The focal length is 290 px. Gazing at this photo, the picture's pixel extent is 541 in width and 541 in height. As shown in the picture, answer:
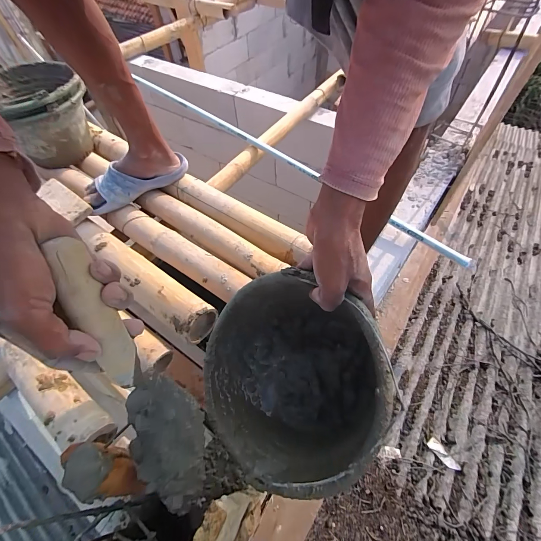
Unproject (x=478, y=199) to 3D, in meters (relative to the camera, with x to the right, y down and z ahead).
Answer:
(1.558, -0.536, 2.172)

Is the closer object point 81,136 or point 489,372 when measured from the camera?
point 81,136

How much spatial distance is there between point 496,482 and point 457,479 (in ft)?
0.422

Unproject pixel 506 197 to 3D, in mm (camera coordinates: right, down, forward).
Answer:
(1802, -560, 2211)

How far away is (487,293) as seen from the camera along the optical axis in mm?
1595

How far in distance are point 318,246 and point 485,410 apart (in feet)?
4.509

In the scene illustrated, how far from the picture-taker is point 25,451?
1865mm

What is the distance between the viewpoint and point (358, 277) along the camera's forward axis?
0.975ft

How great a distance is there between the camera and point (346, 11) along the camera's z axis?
0.926 ft

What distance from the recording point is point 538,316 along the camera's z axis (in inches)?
58.15

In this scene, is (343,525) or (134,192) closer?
(134,192)

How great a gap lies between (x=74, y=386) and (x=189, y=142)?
56.69 inches

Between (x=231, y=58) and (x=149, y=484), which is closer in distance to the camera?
(x=149, y=484)

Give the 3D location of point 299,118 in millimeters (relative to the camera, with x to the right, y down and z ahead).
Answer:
(103, -549, 1043)

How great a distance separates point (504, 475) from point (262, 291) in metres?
1.280

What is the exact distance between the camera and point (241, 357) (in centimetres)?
45.2

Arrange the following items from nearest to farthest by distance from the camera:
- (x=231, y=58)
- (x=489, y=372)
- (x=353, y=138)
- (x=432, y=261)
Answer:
(x=353, y=138) < (x=489, y=372) < (x=432, y=261) < (x=231, y=58)

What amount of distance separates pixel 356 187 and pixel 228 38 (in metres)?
2.727

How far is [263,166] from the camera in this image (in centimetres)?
138.9

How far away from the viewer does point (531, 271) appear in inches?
66.71

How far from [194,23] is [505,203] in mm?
2381

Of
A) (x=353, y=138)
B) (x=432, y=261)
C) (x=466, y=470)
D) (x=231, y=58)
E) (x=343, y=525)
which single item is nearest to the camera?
(x=353, y=138)

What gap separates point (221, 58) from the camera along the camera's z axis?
7.503ft
